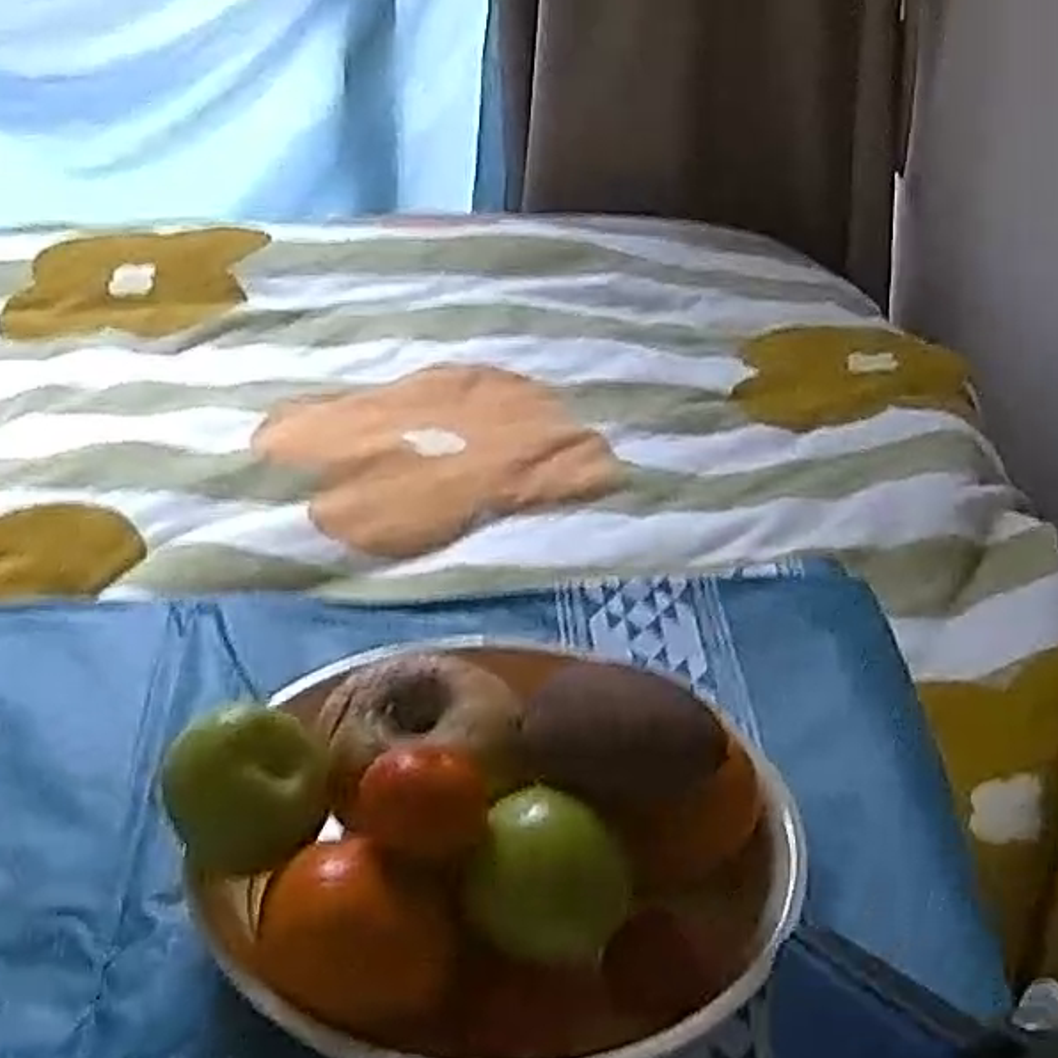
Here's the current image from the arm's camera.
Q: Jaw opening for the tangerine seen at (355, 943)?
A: roughly 6.0 centimetres
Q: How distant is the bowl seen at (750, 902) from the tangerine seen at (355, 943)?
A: roughly 13.6 centimetres
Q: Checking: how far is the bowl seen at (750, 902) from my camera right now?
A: roughly 40.8 centimetres
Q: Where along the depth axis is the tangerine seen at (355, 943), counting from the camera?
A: roughly 36.3 centimetres
